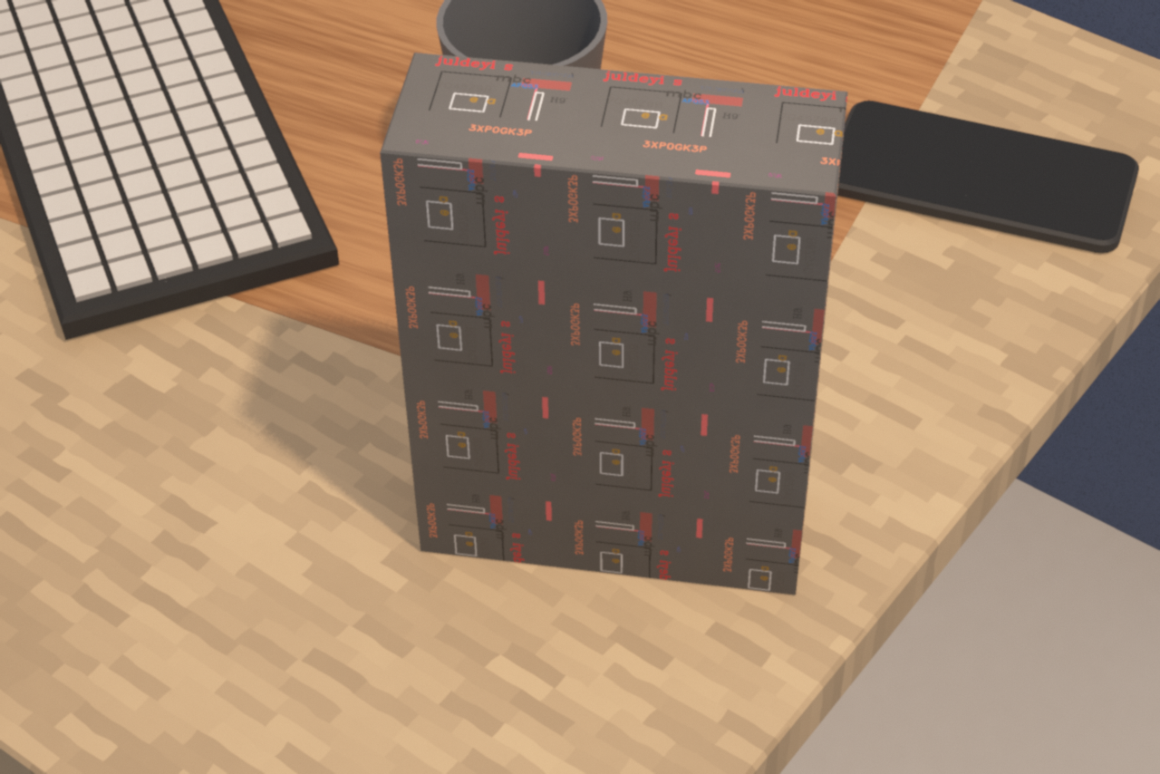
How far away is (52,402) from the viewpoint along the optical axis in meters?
0.948

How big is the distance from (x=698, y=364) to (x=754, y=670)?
0.138 meters

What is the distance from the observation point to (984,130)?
105.6cm

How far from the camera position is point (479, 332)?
78.7 cm

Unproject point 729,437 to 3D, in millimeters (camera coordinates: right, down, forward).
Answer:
(56, 19, 807)

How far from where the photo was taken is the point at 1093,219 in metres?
1.010

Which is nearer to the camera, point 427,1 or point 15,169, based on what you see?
point 15,169

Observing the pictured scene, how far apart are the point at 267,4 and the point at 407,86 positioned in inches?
16.50

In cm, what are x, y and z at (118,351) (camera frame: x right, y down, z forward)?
(-20.9, -1.6, 97.0)

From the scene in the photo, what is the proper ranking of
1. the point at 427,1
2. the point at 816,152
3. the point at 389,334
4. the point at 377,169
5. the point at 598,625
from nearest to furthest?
the point at 816,152 < the point at 598,625 < the point at 389,334 < the point at 377,169 < the point at 427,1

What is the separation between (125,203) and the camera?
1.017 m

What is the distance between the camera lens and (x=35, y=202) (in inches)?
40.09

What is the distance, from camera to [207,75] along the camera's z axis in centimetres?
107.9

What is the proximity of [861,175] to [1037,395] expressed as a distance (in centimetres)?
15.4

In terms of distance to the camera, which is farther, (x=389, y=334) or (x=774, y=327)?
(x=389, y=334)

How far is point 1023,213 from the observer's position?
39.92 inches

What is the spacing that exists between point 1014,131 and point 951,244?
3.23 inches
